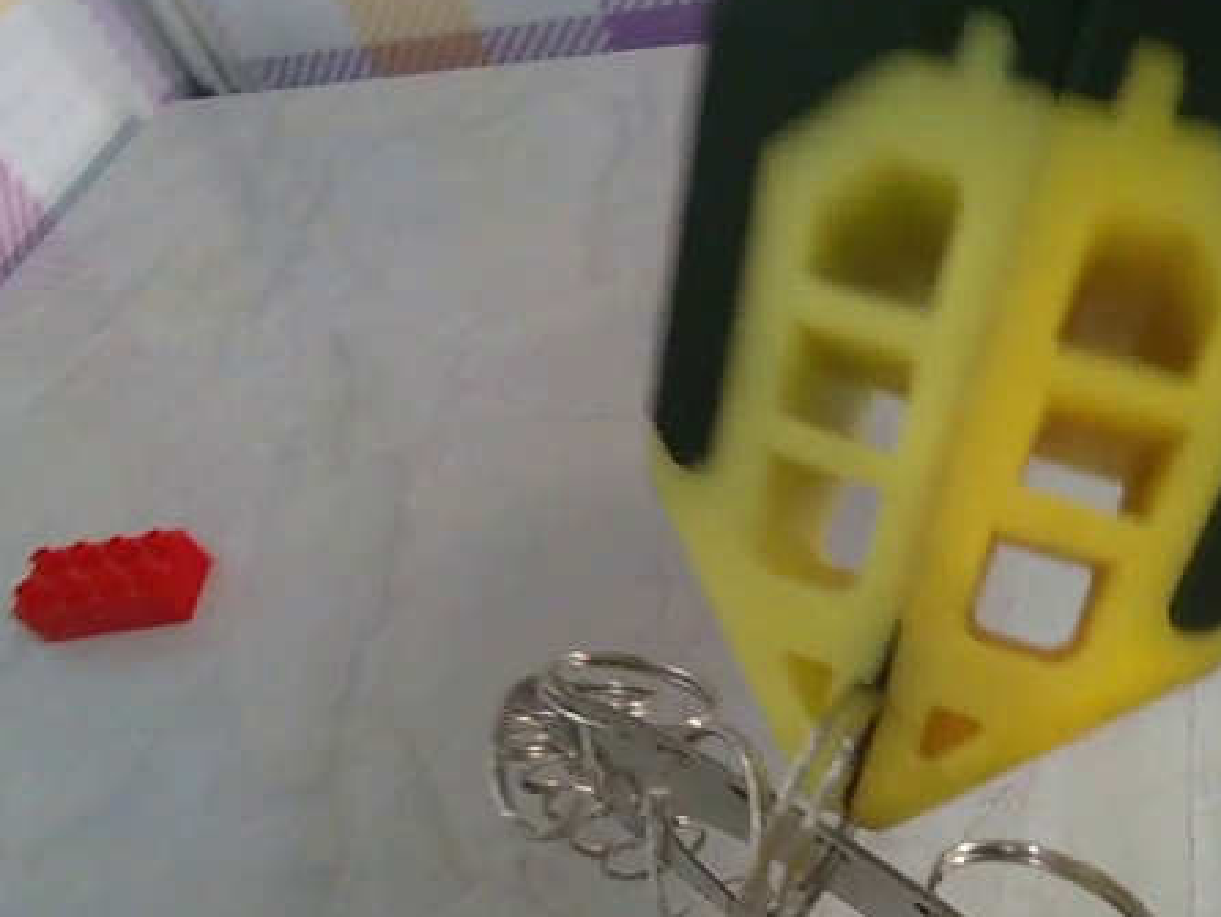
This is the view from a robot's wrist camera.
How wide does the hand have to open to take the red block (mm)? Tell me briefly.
Somewhere near 36 mm.
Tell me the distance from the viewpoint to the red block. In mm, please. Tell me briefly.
Around 399 mm.
